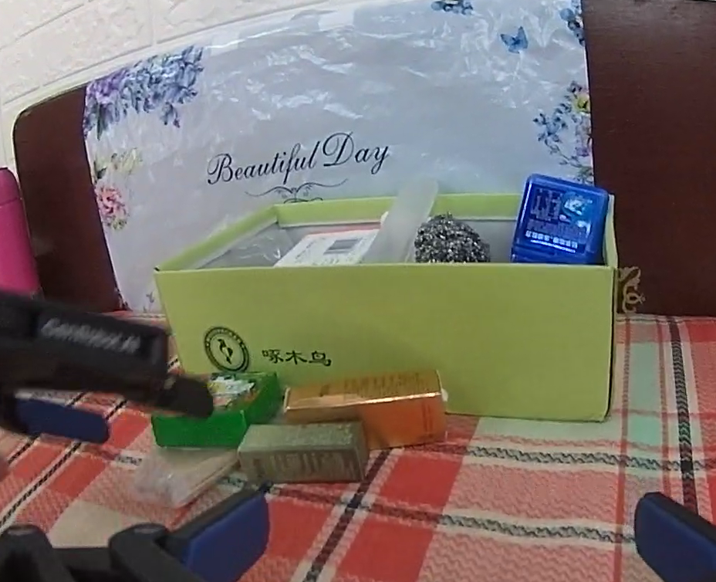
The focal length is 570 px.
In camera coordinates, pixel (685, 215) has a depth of 14 in.
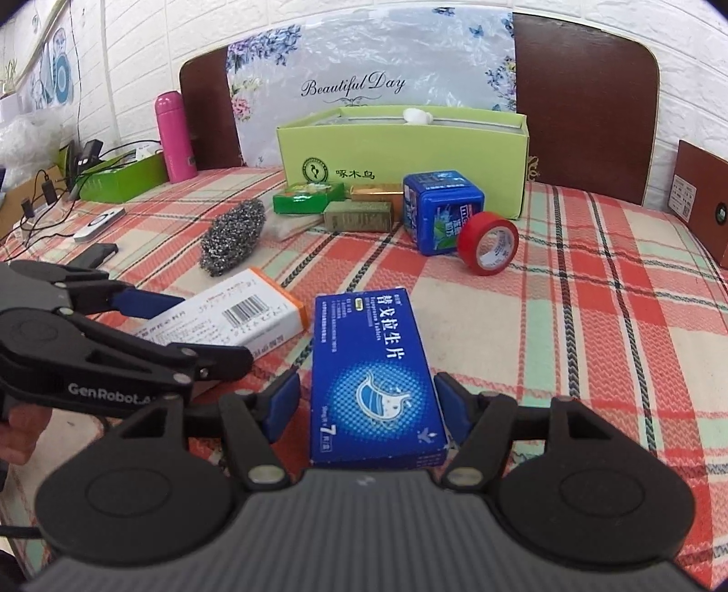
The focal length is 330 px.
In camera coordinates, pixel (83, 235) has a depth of 15 in.
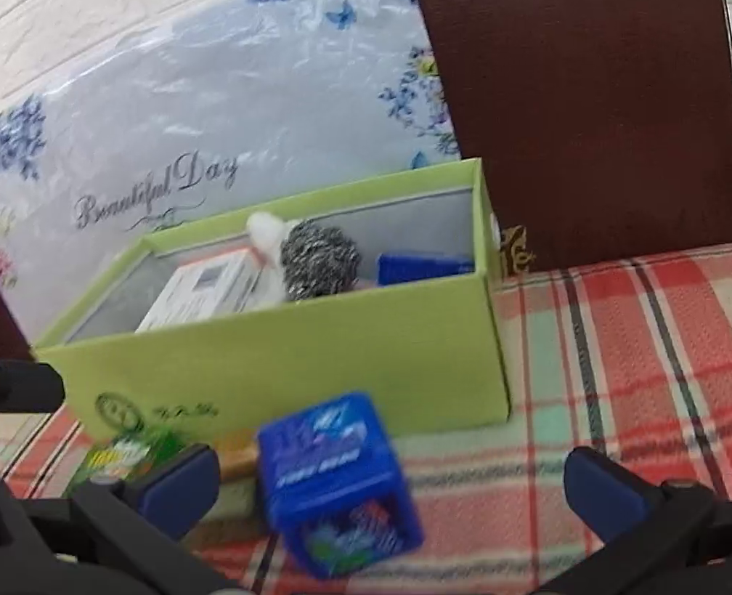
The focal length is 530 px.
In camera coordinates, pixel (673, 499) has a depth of 3 in.
